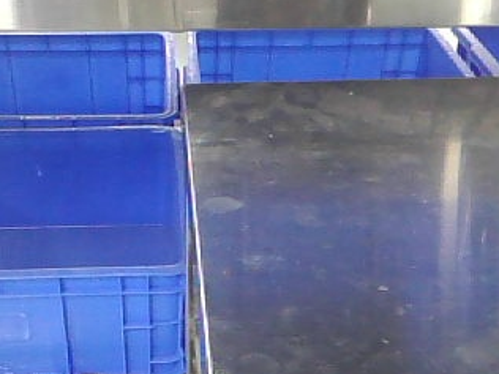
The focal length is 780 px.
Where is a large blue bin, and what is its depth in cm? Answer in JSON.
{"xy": [313, 52], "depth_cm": 128.0}
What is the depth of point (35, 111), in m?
1.41
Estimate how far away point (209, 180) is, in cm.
49.6
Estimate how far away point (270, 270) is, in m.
0.42
